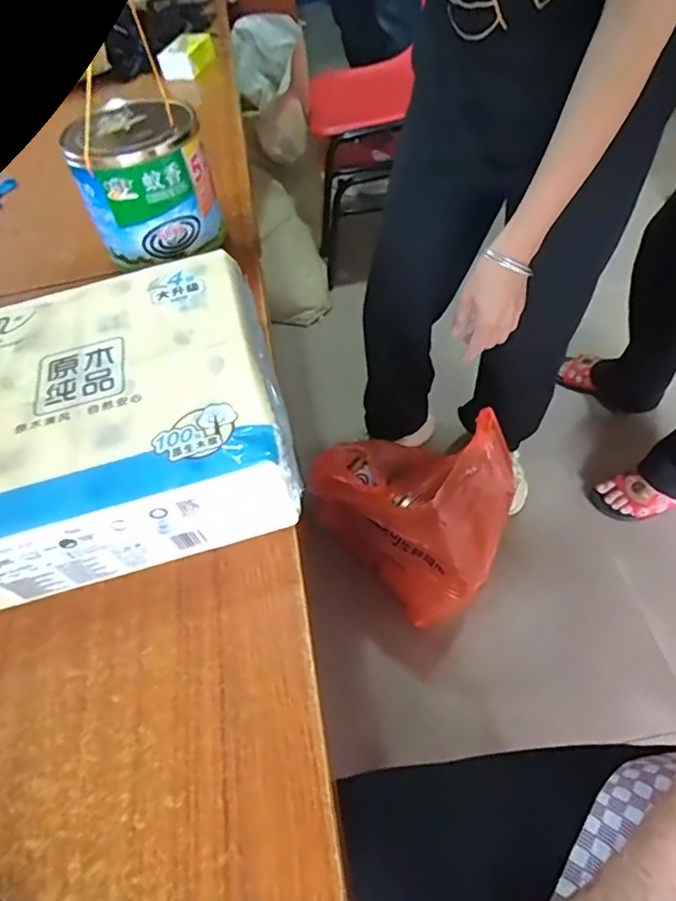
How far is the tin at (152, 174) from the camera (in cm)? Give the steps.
Opposite edges: (121, 100), (164, 262)
True size ≈ 19.2 cm
Apparent size = √((164 − 121)² + (262 − 100)²) = 168 px
Focal length ≈ 550 px
Distance = focal length × true size ÷ apparent size = 550 × 19.2 ÷ 168 = 62.9 cm
